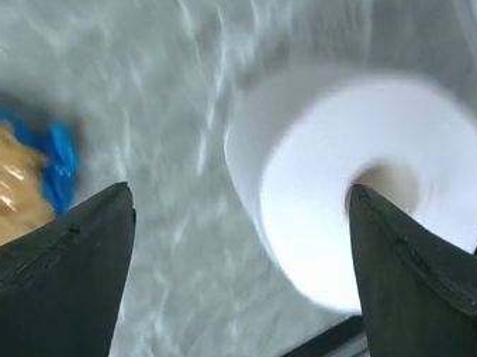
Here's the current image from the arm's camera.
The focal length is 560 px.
Operator: To get the white roll at (320,130) more centred, should the arm rotate the camera a bit right?
A: yes
B: no
Robot: A: yes
Operator: If only the right half of the picture were kept, would the white roll at (320,130) be cropped out?
A: no
B: yes
Robot: A: no
